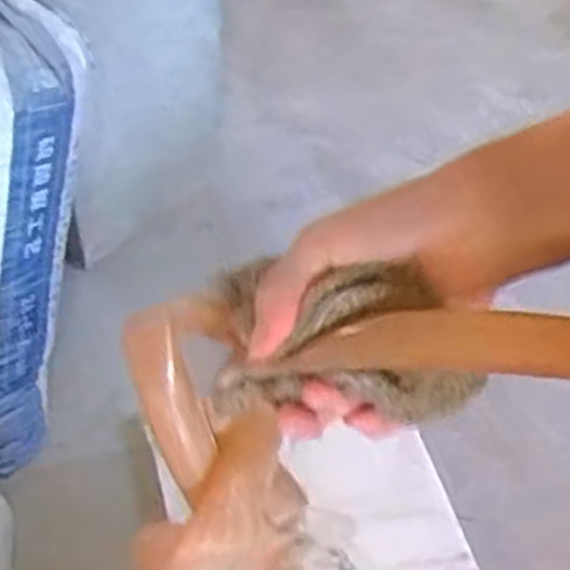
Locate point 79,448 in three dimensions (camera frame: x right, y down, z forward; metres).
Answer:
(-0.293, 0.233, 1.277)

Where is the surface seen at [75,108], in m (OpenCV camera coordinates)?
(-0.253, -0.214, 1.068)

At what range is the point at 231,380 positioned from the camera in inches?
14.39

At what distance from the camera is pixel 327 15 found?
76.61 inches

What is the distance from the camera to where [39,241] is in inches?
43.71

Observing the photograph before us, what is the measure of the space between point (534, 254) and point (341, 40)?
1648 mm

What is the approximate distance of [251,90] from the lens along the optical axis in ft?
5.750

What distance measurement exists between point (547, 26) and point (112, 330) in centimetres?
121.1

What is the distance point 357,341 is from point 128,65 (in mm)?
1034

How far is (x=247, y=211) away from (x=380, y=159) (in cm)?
34.3

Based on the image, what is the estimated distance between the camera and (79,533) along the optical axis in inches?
43.04

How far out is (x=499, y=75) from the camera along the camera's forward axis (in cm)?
192.1

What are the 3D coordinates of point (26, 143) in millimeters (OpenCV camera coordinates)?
(-294, -160, 1003)

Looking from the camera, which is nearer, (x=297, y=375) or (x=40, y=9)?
(x=297, y=375)

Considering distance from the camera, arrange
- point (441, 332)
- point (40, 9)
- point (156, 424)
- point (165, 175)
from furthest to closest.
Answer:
point (165, 175) → point (40, 9) → point (156, 424) → point (441, 332)

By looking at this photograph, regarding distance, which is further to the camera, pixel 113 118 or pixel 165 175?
pixel 165 175

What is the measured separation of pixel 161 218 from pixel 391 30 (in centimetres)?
78.0

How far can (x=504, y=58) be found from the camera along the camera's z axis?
1.947 metres

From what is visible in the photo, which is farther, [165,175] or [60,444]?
[165,175]

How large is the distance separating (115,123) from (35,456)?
0.497 metres

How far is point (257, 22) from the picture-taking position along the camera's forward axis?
1.865 metres

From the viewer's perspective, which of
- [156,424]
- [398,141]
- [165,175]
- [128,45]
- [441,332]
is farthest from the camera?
[398,141]

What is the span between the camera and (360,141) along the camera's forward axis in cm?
176.5
